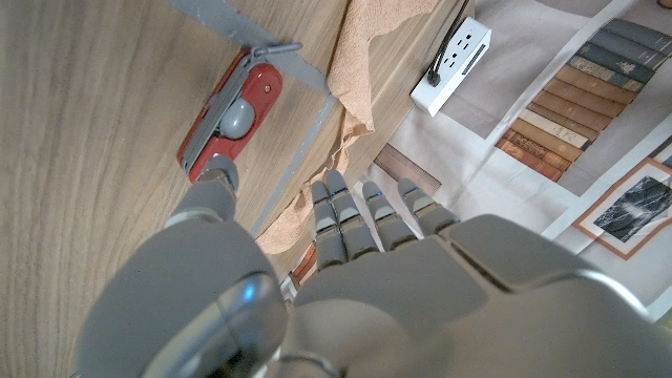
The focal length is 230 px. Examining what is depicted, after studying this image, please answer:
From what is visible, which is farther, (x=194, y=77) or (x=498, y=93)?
(x=498, y=93)

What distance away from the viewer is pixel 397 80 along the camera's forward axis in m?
0.372

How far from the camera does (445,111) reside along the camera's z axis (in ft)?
1.532

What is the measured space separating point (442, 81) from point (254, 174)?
347 millimetres

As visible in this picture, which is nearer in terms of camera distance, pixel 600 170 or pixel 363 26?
pixel 363 26

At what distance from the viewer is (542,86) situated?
390 millimetres

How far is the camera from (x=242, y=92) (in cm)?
17.3

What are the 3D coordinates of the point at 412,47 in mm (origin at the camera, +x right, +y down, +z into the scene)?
(117, -195, 338)

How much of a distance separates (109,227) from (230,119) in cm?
13.9

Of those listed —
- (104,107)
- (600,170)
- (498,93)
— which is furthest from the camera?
(498,93)

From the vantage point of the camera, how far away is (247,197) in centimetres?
30.7

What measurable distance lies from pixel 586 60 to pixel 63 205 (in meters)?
0.647

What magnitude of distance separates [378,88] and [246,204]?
24.5cm

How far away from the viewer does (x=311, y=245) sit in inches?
25.94

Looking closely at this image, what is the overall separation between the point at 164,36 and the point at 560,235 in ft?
1.810

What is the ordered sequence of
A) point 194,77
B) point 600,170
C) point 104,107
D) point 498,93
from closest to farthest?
point 104,107
point 194,77
point 600,170
point 498,93

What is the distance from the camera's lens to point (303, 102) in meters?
0.260

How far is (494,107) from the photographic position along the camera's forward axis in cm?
42.7

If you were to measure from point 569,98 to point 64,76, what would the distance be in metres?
0.582

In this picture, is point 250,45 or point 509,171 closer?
point 250,45

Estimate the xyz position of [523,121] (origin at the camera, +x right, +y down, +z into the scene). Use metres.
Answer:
(0.332, -0.116, 0.403)

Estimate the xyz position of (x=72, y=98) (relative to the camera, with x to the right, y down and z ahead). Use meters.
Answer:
(-0.145, -0.050, 0.131)

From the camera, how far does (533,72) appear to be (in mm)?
396
